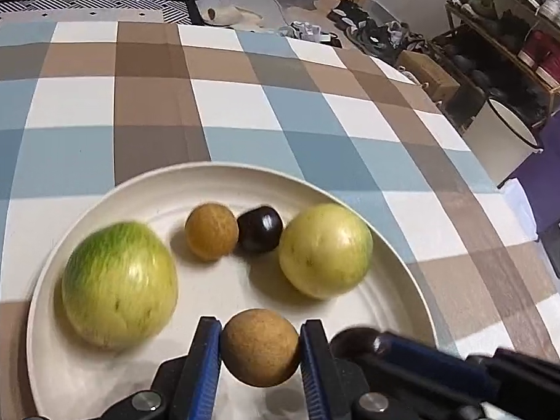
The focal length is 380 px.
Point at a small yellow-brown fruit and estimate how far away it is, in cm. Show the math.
Location: (259, 344)
Endpoints: (259, 308), (259, 387)
Size in the image = 387 − 308 = 79 px
Physical size ≈ 2.6 cm
Depth = focal length × physical size / size in the image = 380 × 2.6 / 79 = 12.5 cm
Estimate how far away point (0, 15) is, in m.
1.04
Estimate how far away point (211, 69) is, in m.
0.32
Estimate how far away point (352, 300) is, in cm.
21.2
